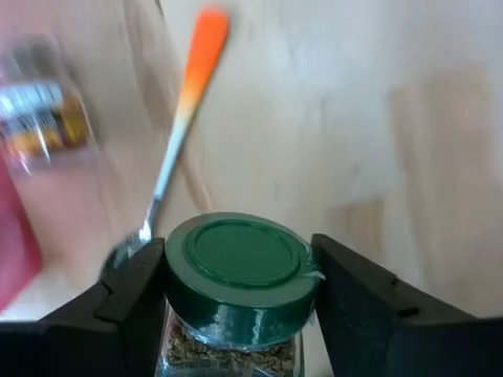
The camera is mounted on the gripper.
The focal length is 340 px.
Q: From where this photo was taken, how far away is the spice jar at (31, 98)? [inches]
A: The camera is 5.6 in from the spice jar at (31, 98).
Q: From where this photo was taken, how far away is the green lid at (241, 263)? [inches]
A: The camera is 3.7 in from the green lid at (241, 263).
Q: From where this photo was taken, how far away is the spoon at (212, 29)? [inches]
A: The camera is 6.2 in from the spoon at (212, 29).
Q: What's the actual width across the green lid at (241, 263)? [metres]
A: About 0.037 m.
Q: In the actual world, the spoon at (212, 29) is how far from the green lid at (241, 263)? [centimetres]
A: Around 11.6 cm, point to point.
